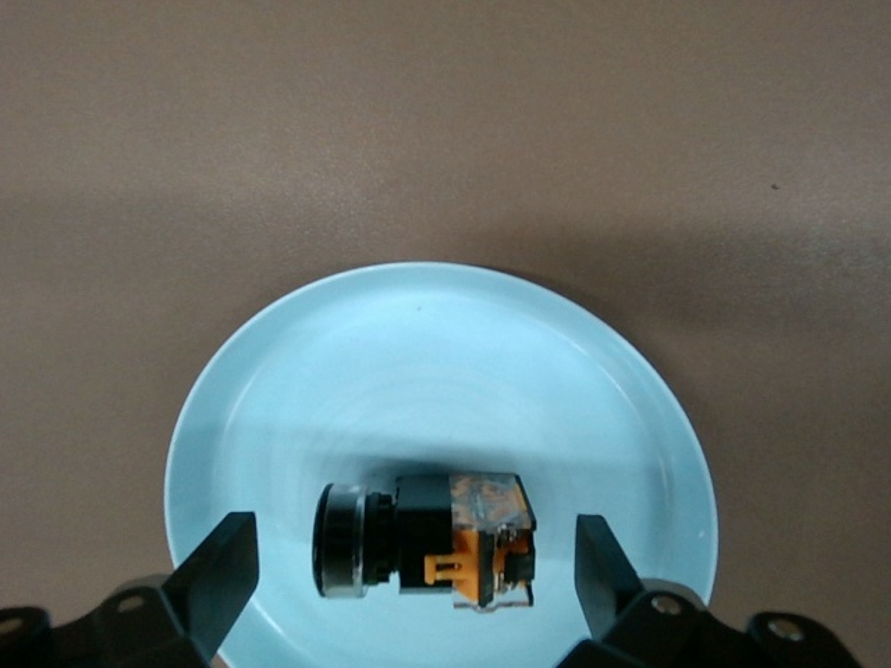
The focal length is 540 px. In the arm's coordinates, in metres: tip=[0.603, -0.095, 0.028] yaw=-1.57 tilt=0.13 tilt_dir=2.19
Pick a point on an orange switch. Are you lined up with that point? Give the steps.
Orange switch: pixel (423, 540)
Spot straight below the gripper: (416, 543)
Error right in the image ≈ 0.003 m
Error up in the image ≈ 0.003 m
Image right, in the arm's axes = (cos(yaw), sin(yaw)) = (cos(-1.57), sin(-1.57)) = (0.001, -1.000)
Image up, in the arm's axes = (-sin(yaw), cos(yaw)) = (1.000, 0.001)
Move = error right · image right + error up · image up = 0.003 · (0.001, -1.000) + 0.003 · (1.000, 0.001) = (0.003, -0.003) m
New position = tip + move = (0.603, -0.095) + (0.003, -0.003) = (0.606, -0.098) m
Distance to move = √(0.003² + (-0.003)²) = 0.004 m
Lined up (within 0.02 m)? 0.004 < 0.02, so yes
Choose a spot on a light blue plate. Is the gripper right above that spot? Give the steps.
Light blue plate: pixel (418, 361)
Spot straight below the gripper: (416, 543)
Error right in the image ≈ -0.002 m
Error up in the image ≈ 0.051 m
Image right, in the arm's axes = (cos(yaw), sin(yaw)) = (cos(-1.57), sin(-1.57)) = (0.001, -1.000)
Image up, in the arm's axes = (-sin(yaw), cos(yaw)) = (1.000, 0.001)
Move = error right · image right + error up · image up = -0.002 · (0.001, -1.000) + 0.051 · (1.000, 0.001) = (0.051, 0.002) m
New position = tip + move = (0.603, -0.095) + (0.051, 0.002) = (0.654, -0.093) m
Distance to move = √(0.051² + 0.002²) = 0.051 m
Lined up (within 0.02 m)? 0.051 ≥ 0.02, so no
